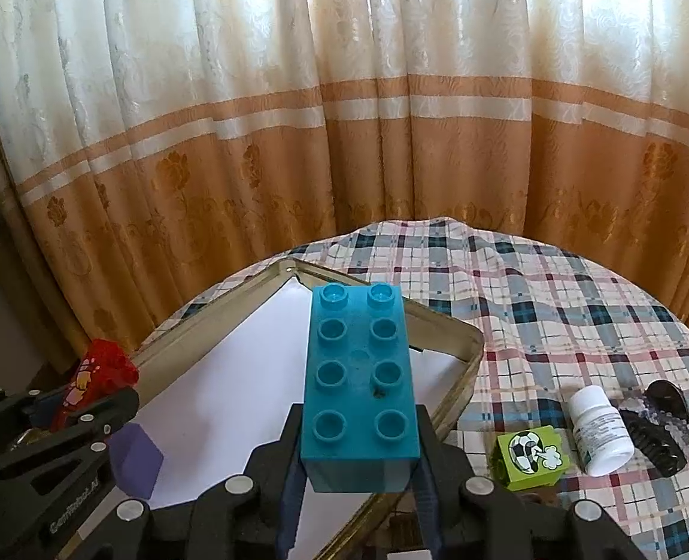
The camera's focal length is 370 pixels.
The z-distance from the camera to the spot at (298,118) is 0.555 meters.
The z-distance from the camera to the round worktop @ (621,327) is 0.268 meters.
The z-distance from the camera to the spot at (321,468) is 0.090 meters.
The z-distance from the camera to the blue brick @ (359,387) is 0.100 meters.
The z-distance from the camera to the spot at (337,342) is 0.109 meters.
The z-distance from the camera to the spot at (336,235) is 0.653 meters.
